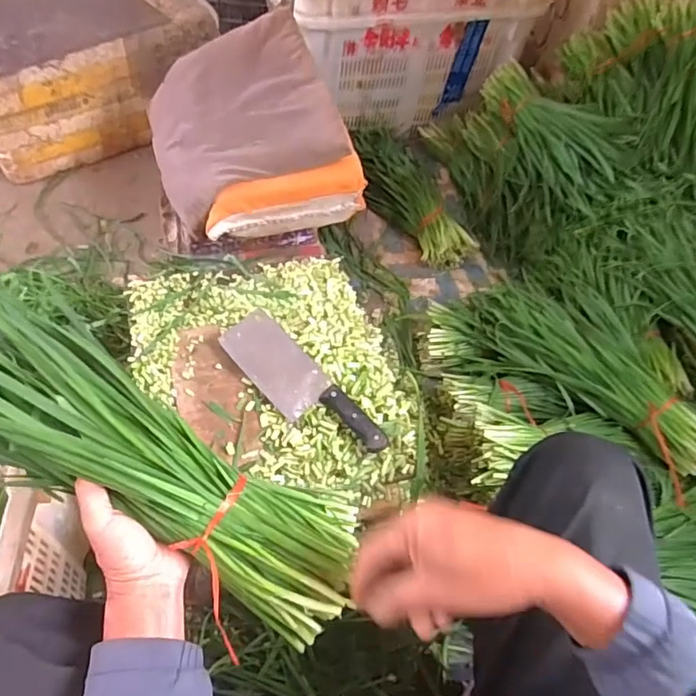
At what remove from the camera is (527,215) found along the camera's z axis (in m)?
1.325

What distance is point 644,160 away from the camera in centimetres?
119.0

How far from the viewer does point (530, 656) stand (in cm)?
46.7

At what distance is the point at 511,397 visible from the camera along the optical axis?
3.394 feet

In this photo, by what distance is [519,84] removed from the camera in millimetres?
1335

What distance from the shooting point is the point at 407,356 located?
1168 millimetres

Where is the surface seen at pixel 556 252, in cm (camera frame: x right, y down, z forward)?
(45.3, -20.5, 124.1)

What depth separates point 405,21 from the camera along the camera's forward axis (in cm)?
132.7

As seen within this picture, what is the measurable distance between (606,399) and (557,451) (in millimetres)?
494

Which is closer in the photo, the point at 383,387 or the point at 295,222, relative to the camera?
the point at 383,387

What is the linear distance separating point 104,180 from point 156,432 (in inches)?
49.73

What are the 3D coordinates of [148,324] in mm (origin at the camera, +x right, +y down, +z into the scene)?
(-313, -35, 819)

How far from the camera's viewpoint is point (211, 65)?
115.0cm

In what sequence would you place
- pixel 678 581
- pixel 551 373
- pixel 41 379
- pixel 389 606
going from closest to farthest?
pixel 389 606
pixel 41 379
pixel 678 581
pixel 551 373

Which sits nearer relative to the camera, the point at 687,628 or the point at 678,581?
the point at 687,628

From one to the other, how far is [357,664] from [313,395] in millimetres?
368

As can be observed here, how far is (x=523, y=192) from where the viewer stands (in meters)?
1.330

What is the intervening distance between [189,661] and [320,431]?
35.5 centimetres

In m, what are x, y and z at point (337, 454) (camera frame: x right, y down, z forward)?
(-0.016, 0.142, 0.702)

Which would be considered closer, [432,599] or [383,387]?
[432,599]

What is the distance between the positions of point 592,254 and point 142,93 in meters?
1.181

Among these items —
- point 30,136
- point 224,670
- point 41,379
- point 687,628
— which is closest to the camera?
point 687,628

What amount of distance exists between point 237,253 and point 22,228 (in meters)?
0.582
